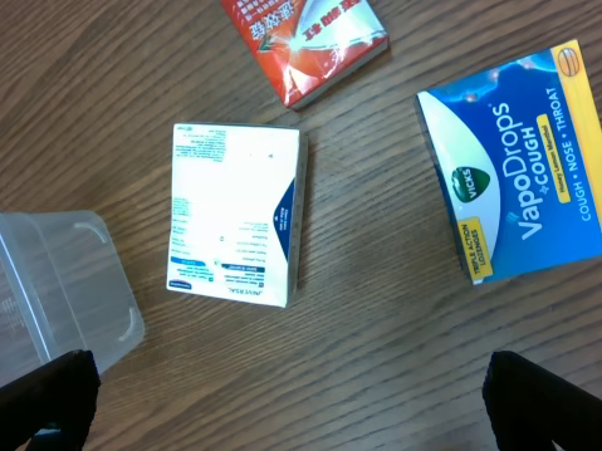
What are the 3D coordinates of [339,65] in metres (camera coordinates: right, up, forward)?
(0.022, 0.091, 0.233)

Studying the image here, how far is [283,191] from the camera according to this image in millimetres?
243

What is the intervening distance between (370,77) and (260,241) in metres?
0.124

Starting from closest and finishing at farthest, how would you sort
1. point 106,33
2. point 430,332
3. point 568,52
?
point 568,52 < point 430,332 < point 106,33

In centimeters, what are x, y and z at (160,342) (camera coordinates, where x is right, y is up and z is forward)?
(-11.0, -9.1, 31.4)

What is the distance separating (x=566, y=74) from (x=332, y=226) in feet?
0.499

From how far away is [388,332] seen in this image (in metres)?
0.275

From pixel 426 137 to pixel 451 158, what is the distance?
23mm

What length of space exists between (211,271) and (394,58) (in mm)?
174

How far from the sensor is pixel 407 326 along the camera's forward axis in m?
0.271

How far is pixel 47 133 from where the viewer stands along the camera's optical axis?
1.029 ft

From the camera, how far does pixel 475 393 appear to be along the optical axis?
26.8 centimetres

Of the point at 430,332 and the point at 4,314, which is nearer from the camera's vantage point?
the point at 430,332

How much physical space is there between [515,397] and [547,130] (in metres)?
0.179

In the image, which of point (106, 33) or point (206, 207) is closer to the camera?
point (206, 207)

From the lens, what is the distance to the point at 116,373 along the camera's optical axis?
326 mm

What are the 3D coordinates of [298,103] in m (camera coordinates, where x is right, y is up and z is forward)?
(-0.002, 0.074, 0.247)

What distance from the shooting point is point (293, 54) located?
0.236 m

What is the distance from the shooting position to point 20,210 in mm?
328

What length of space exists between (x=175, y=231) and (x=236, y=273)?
0.047 meters

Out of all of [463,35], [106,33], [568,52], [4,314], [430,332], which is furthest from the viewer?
[4,314]

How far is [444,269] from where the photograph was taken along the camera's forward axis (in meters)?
0.262

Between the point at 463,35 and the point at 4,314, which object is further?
the point at 4,314
